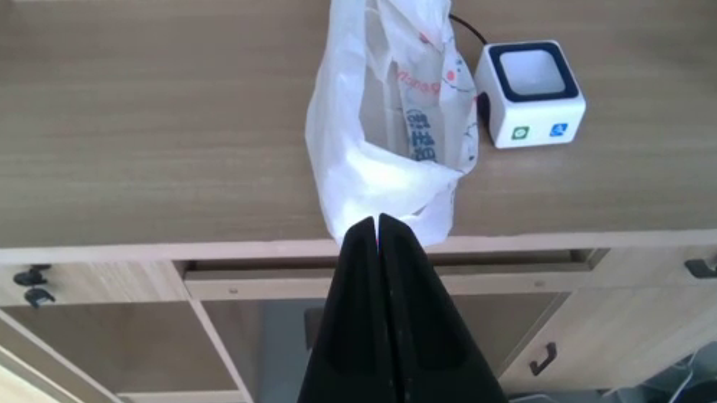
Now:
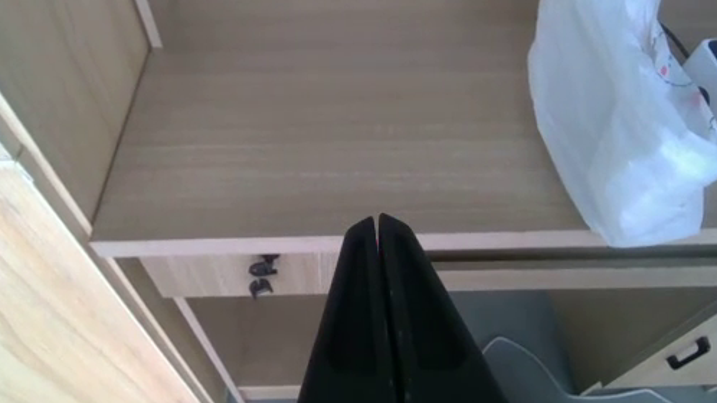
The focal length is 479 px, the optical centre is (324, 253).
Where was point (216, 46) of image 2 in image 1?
[32, 56]
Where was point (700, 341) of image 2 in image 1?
[549, 347]
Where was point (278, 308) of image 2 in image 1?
[170, 315]
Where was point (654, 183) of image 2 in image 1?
[352, 191]
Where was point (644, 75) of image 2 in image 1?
[346, 83]
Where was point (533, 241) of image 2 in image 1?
[284, 249]
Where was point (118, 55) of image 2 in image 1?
out of view
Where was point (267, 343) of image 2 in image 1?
[154, 349]
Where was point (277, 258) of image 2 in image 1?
[48, 268]
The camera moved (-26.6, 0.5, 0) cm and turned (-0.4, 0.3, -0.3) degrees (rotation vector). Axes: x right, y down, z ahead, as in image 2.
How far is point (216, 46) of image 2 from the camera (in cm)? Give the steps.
In image 1: (32, 56)
Lens distortion: small
Without the rotation = (32, 56) rotated by (0.4, -0.3, 0.3) degrees = (29, 50)
Parallax in x = 29 - 216 = -187 px
Pixels from centre = 29 - 324 = -295 px
Depth = (focal length × move right - pixels from centre × move ahead) / parallax = (479 × (-26.6) - (-295) × 0) / (-187) = (-12741.4 - 0) / (-187) = -12741.4 / (-187) = 68.1 cm
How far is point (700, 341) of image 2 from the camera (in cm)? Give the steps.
In image 1: (549, 347)
Lens distortion: small
Without the rotation = (549, 347) rotated by (0.4, -0.3, 0.3) degrees = (545, 344)
Parallax in x = 545 - 700 = -155 px
Pixels from centre = 545 - 324 = 221 px
Depth = (focal length × move right - pixels from centre × move ahead) / parallax = (479 × (-26.6) - 221 × 0) / (-155) = (-12741.4 - 0) / (-155) = -12741.4 / (-155) = 82.2 cm
